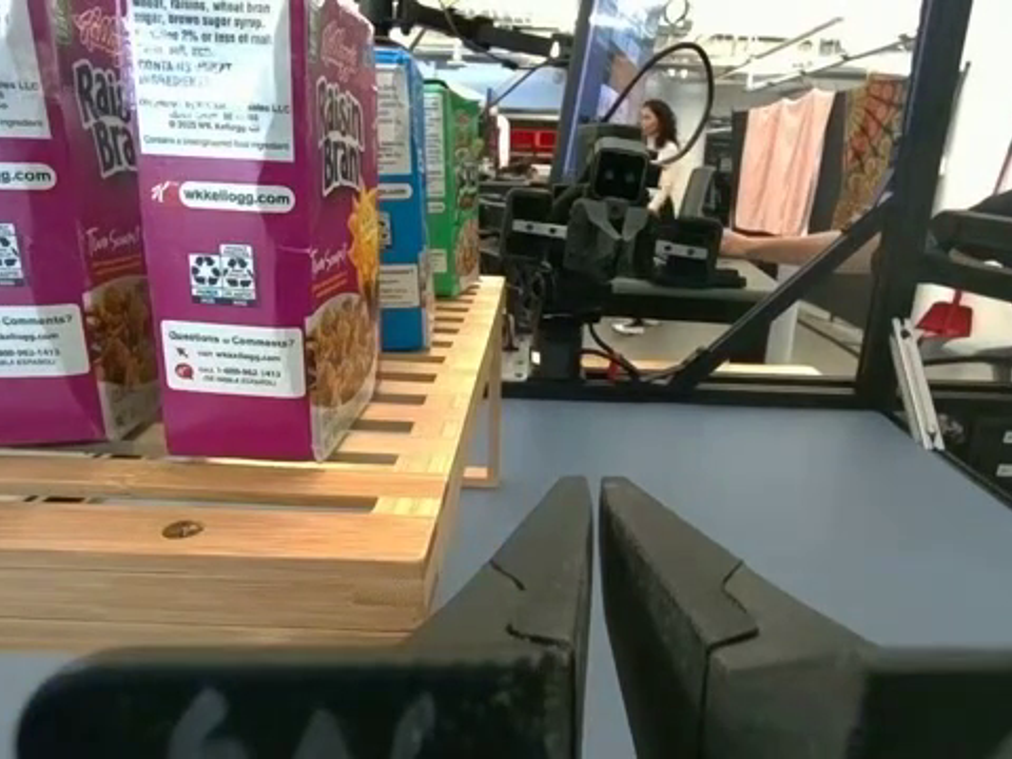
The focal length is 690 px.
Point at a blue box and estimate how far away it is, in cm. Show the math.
Location: (407, 266)
Edges: (402, 51), (407, 348)
Size in the image = √((407 − 402)² + (348 − 51)²) = 297 px
Actual size ≈ 11.7 cm
Depth = focal length × actual size / size in the image = 690 × 11.7 / 297 = 27.2 cm
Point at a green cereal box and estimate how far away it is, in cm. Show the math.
Location: (450, 108)
Edges: (452, 89), (452, 296)
Size in the image = 296 − 89 = 207 px
Actual size ≈ 11.6 cm
Depth = focal length × actual size / size in the image = 690 × 11.6 / 207 = 38.7 cm
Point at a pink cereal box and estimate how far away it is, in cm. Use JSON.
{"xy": [254, 66], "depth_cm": 14.8}
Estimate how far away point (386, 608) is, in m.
0.140
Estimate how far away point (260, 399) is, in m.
0.171
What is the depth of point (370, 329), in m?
0.219
